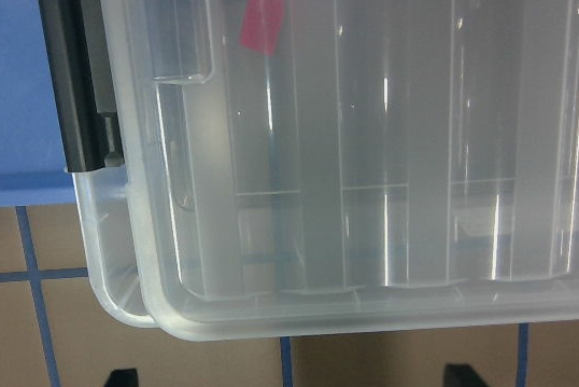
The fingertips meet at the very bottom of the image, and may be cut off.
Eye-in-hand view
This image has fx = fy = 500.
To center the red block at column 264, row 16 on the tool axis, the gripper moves 0.5 cm to the left and 14.3 cm up.
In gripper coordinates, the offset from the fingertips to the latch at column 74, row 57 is 10.4 cm to the left, 11.9 cm up and 11.4 cm forward.
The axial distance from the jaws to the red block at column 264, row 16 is 12.9 cm.
